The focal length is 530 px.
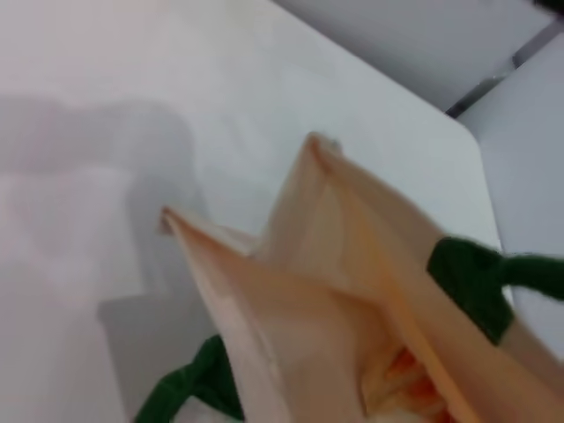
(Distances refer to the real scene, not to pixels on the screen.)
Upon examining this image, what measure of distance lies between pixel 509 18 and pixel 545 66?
7.1 centimetres

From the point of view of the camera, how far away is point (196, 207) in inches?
15.22

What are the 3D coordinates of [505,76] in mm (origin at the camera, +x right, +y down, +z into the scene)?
(272, -171, 674)

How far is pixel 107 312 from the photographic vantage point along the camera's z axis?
0.31 m

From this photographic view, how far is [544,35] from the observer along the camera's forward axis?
0.62 m

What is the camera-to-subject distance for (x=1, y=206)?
30.7 centimetres

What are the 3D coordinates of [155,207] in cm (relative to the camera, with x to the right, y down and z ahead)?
(-9.1, -0.4, 36.7)

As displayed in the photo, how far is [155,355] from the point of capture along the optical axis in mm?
313

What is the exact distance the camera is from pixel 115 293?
1.045 feet

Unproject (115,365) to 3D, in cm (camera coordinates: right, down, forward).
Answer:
(-9.6, 8.4, 29.7)

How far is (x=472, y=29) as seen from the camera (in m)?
0.63

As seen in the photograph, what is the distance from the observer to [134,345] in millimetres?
308

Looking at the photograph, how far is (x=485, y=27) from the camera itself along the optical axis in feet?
2.04
